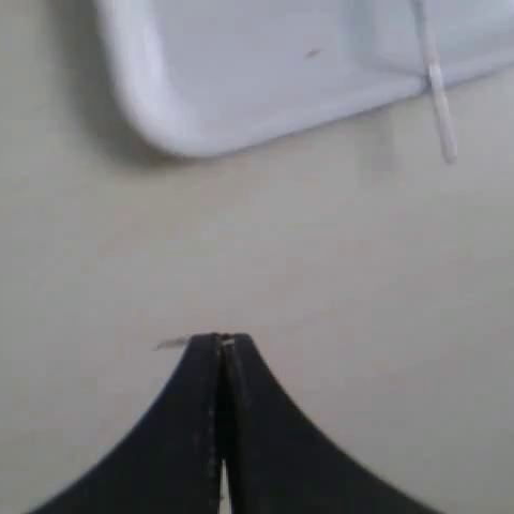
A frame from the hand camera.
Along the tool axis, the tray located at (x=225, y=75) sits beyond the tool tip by 4.0 inches.
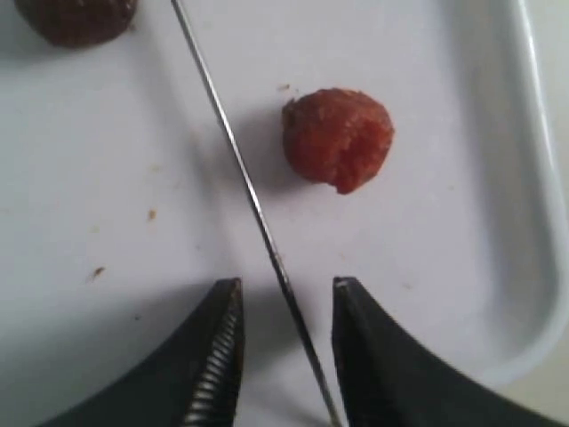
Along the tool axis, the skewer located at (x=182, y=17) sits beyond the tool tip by 0.7 inches.
